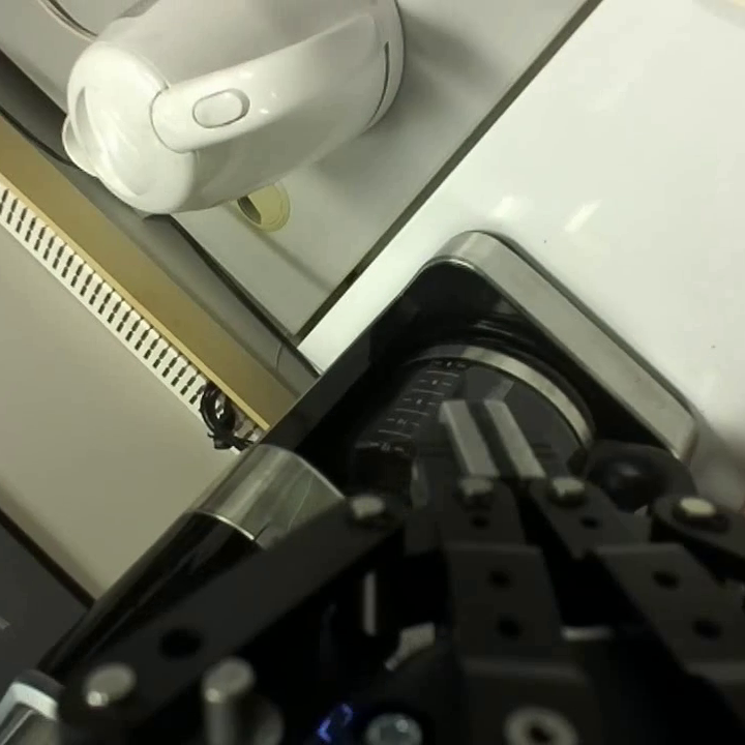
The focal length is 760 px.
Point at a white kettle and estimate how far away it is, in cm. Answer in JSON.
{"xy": [224, 86], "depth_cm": 43.1}
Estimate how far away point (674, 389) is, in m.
0.457
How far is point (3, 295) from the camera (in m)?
0.732
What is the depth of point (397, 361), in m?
0.461
